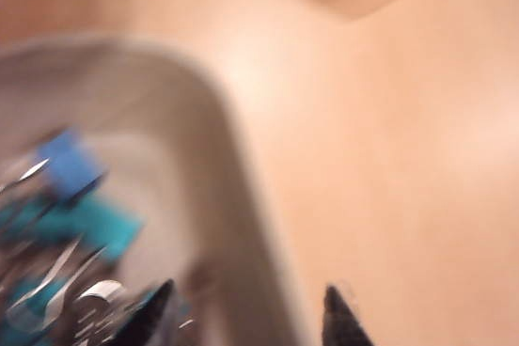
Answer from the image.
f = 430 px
What's the depth of the beige tray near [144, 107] in this frame? Give it in cm. Digits only.
18.8
does the gripper's pointing line pass within 3 centimetres of the beige tray
no
